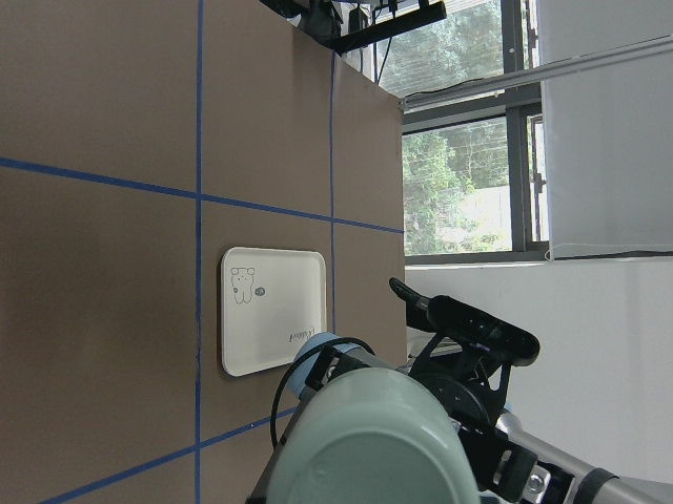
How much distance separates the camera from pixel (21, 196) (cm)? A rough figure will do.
I'd estimate 56 centimetres.

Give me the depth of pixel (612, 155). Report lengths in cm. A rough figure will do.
It's roughly 213 centimetres from the lens.

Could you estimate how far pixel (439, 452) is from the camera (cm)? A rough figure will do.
Close to 20 centimetres.

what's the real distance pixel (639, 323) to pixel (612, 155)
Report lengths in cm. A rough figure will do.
That's roughly 73 centimetres.

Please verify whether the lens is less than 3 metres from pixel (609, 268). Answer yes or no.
Yes

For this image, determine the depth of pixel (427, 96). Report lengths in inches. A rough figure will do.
Looks like 57 inches.

